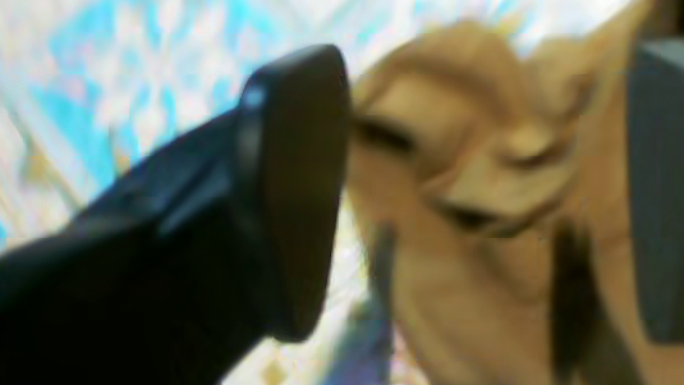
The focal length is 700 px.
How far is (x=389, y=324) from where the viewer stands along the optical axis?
0.778 feet

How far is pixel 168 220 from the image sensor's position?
0.273 ft

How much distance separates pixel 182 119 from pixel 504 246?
130mm

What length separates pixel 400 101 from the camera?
234 millimetres

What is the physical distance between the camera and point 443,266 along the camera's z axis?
0.235m

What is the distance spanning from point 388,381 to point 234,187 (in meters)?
0.160

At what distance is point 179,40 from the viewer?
0.288m

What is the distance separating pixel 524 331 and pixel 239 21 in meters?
0.160

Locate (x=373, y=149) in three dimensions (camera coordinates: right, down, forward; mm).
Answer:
(12, -15, 242)

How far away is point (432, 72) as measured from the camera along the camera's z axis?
23.2 cm

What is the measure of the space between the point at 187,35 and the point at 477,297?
153 millimetres

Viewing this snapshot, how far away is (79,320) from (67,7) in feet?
0.870

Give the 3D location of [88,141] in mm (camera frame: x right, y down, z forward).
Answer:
(-91, -20, 287)

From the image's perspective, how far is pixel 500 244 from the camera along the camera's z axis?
227 millimetres

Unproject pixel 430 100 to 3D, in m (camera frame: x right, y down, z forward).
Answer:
(0.030, -0.031, 0.232)

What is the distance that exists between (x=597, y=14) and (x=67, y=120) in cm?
20.4

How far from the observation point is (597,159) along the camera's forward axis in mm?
210

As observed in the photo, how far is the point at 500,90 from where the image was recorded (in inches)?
8.90
